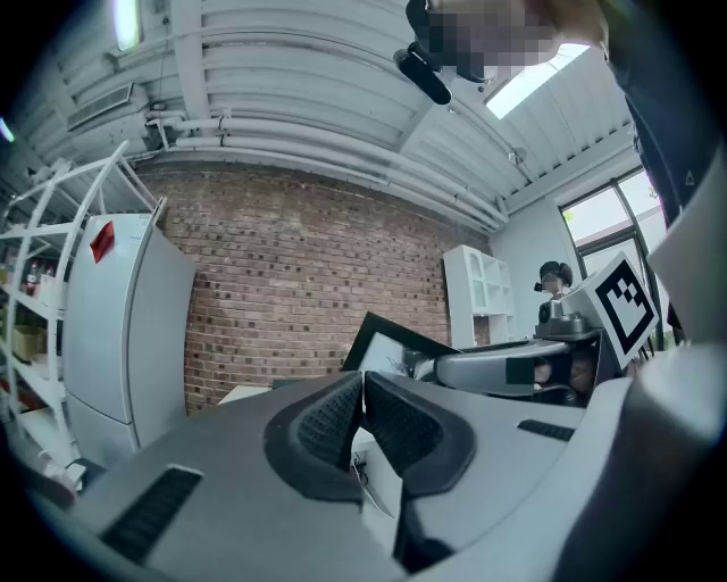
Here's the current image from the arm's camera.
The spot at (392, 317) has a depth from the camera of 148.1 centimeters.
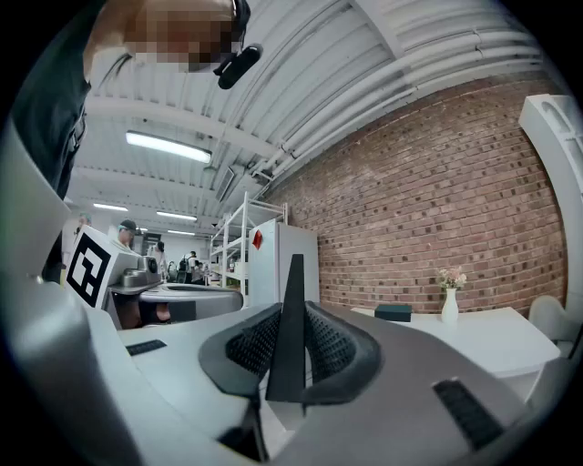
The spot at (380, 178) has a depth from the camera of 111.1 centimeters.
